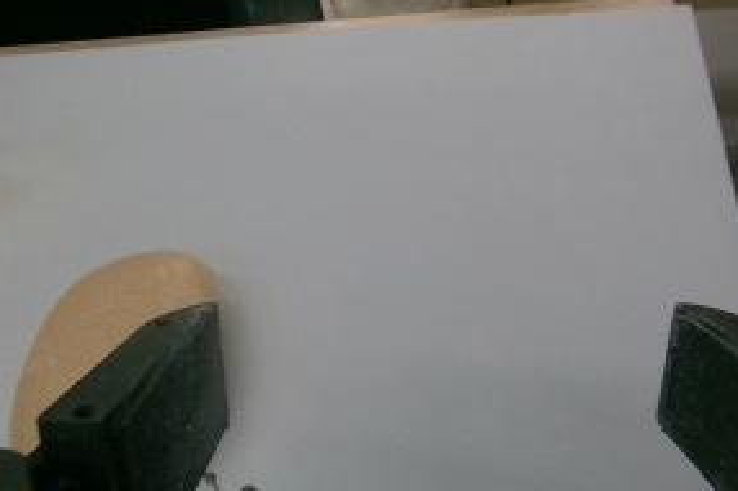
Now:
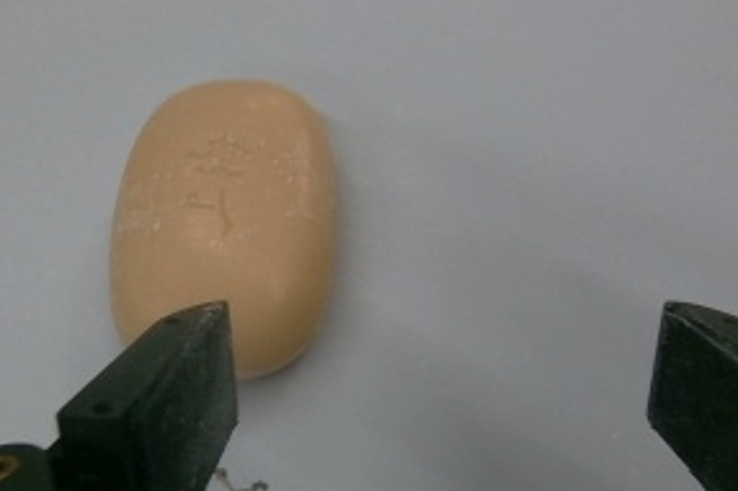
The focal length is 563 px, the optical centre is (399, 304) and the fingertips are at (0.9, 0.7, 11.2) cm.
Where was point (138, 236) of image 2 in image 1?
[36, 374]
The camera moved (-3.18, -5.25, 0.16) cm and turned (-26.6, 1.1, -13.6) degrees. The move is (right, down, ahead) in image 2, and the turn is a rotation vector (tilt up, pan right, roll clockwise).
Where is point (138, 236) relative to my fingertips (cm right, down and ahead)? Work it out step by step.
In image 1: (36, 374)
Lens distortion: small
With the camera's turn undone = (36, 374) rotated by (26.6, -1.1, 13.6) degrees = (12, 4)
Disparity in y = 4 - 236 = -232 px
Pixels from centre = 4 - 304 = -300 px
Depth = (focal length * move down - pixels from centre * move ahead) / disparity = (563 * (-5.25) - (-300) * 0.16) / (-232) = (-2955.75 - (-48)) / (-232) = -2907.75 / (-232) = 12.5 cm
Right of the camera = (x - centre x) * depth / focal length = (138 - 399) * 12.5 / 563 = -5.8 cm
Down from the camera = (y - centre y) * depth / focal length = (236 - 304) * 12.5 / 563 = -1.5 cm
From the fingertips = (right, down, depth) - fingertips = (-5.8, -1.5, 12.5) - (0.9, 0.7, 11.2) = (-6.7, -2.2, 1.3) cm
Between the fingers? no
